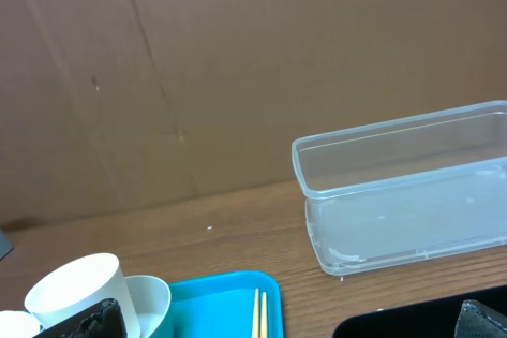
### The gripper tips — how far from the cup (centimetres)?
27.3 cm

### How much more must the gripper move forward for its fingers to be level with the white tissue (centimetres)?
19.4 cm

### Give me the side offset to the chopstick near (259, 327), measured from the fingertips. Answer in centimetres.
Left 2.8 cm

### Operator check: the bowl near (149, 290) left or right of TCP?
Left

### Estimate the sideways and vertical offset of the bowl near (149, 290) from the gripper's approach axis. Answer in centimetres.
Left 14.3 cm, down 16.8 cm

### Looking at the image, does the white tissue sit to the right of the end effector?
No

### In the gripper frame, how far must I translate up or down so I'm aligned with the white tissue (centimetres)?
Down 20.9 cm

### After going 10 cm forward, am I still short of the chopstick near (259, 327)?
Yes

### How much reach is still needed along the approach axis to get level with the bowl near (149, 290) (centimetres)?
20.6 cm

